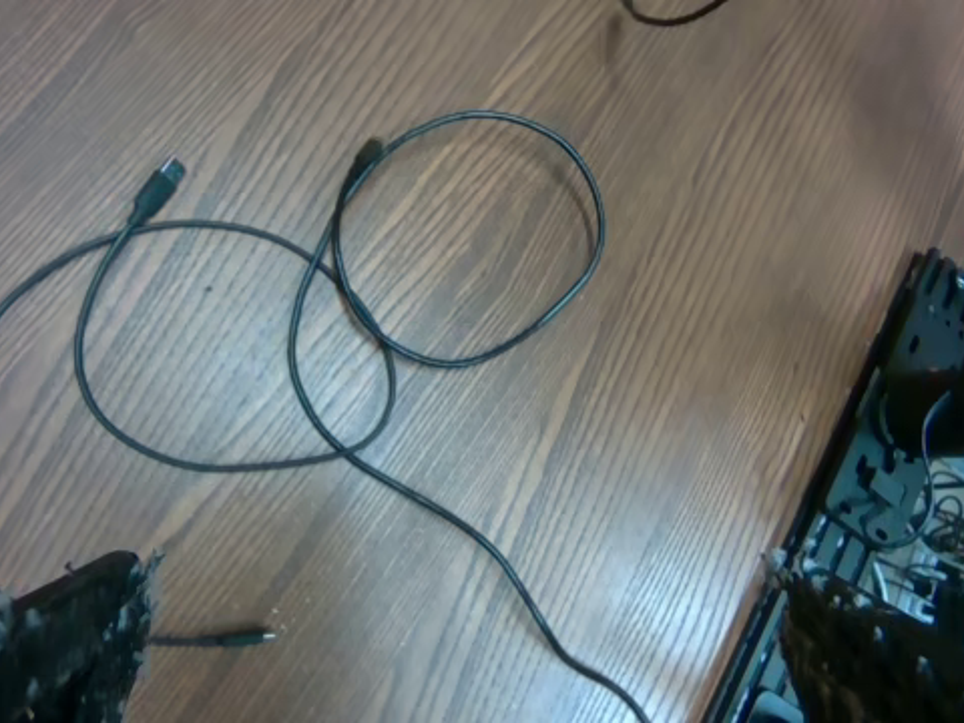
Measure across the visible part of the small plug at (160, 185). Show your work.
True span: about 5.0 cm
Edge pixels: (131, 225), (179, 161)
Span in pixels = sqrt((179 - 131)^2 + (225 - 161)^2) = 80 px
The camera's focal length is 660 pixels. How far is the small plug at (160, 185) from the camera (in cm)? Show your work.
Distance from the camera = focal length * true span / span in pixels = 660 * 5.0 / 80 = 41.2 cm
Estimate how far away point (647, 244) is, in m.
0.489
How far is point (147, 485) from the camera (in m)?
0.382
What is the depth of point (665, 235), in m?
0.494
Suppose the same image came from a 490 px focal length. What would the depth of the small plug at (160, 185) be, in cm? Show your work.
Distance from the camera = focal length * true span / span in pixels = 490 * 5.0 / 80 = 30.6 cm
